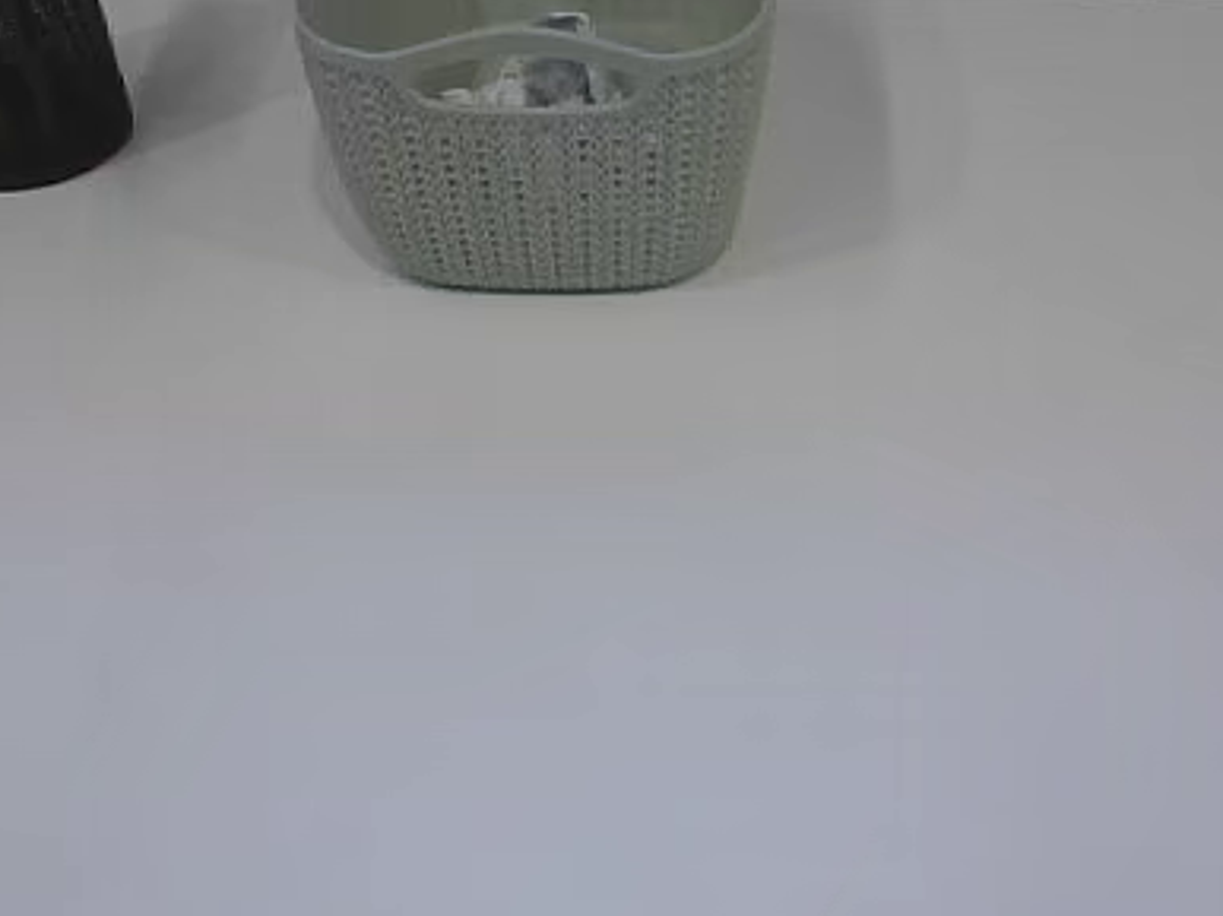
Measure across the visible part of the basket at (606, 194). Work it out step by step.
Real size ≈ 13.6 cm
Edges: (331, 139), (752, 139)
Size in pixels = 752 - 331 = 421 px
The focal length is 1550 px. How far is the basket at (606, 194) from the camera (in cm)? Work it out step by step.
Distance from the camera = focal length × real size / size in pixels = 1550 × 13.6 / 421 = 50.1 cm
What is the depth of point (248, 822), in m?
0.41
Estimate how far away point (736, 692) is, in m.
0.43
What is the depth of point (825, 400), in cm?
50.8
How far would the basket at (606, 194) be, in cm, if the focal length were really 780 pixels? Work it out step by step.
Distance from the camera = focal length × real size / size in pixels = 780 × 13.6 / 421 = 25.2 cm
